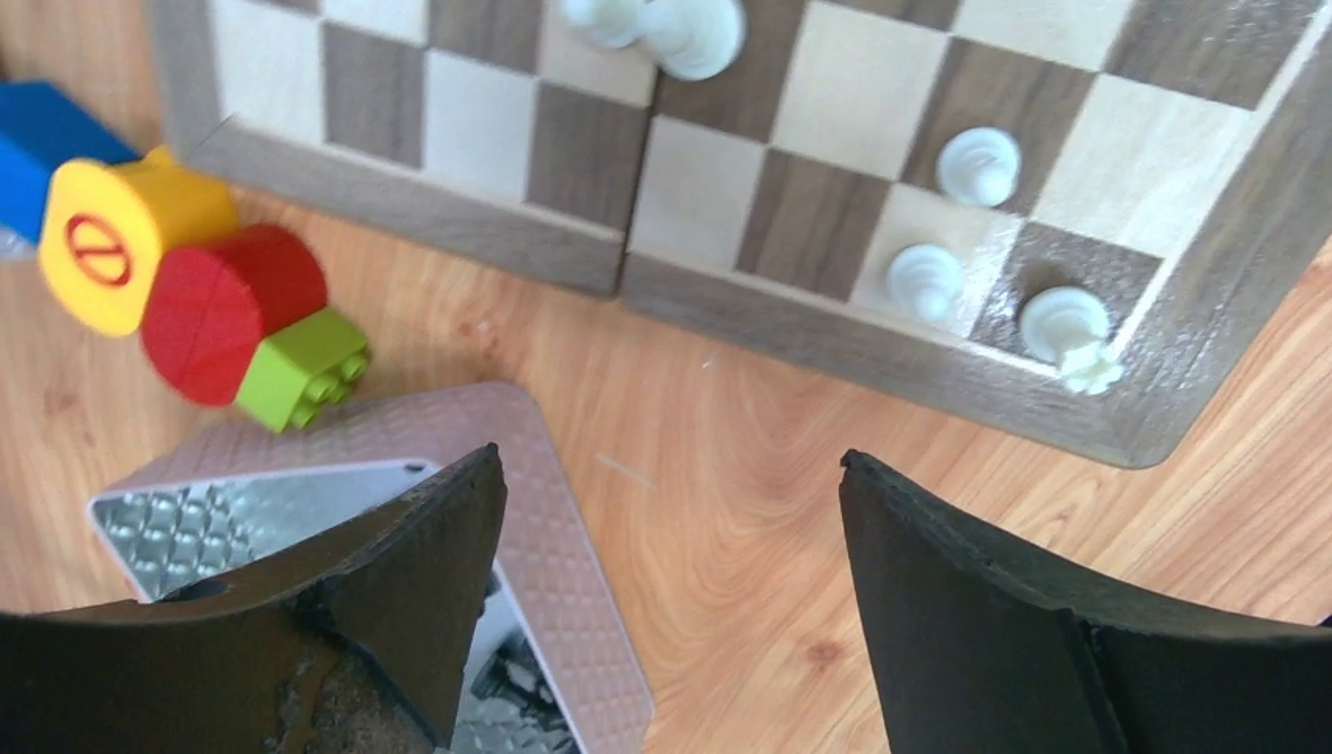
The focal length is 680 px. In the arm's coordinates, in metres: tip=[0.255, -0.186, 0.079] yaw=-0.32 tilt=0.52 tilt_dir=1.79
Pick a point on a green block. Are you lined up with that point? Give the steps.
Green block: pixel (311, 360)
Going straight down, the gripper lands at: (736, 348)
Gap right in the picture ≈ -0.135 m
Gap up in the picture ≈ -0.011 m
Picture right, in the arm's axes = (cos(yaw), sin(yaw)) = (cos(-0.32), sin(-0.32)) = (0.949, -0.315)
Picture up, in the arm's axes = (-sin(yaw), cos(yaw)) = (0.315, 0.949)
Move = gap right × picture right + gap up × picture up = -0.135 × (0.949, -0.315) + (-0.011) × (0.315, 0.949) = (-0.132, 0.032) m
New position = tip + move = (0.255, -0.186) + (-0.132, 0.032) = (0.123, -0.154) m
Length of the move = √((-0.132)² + 0.032²) = 0.136 m
Lined up (within 0.02 m)? 0.136 ≥ 0.02, so no
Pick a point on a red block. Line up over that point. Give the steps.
Red block: pixel (237, 286)
Going straight down, the gripper lands at: (736, 348)
Gap right in the picture ≈ -0.149 m
Gap up in the picture ≈ 0.015 m
Picture right, in the arm's axes = (cos(yaw), sin(yaw)) = (cos(-0.32), sin(-0.32)) = (0.949, -0.315)
Picture up, in the arm's axes = (-sin(yaw), cos(yaw)) = (0.315, 0.949)
Move = gap right × picture right + gap up × picture up = -0.149 × (0.949, -0.315) + 0.015 × (0.315, 0.949) = (-0.137, 0.061) m
New position = tip + move = (0.255, -0.186) + (-0.137, 0.061) = (0.118, -0.125) m
Length of the move = √((-0.137)² + 0.061²) = 0.150 m
Lined up before the move (within 0.02 m)? 0.150 ≥ 0.02, so no
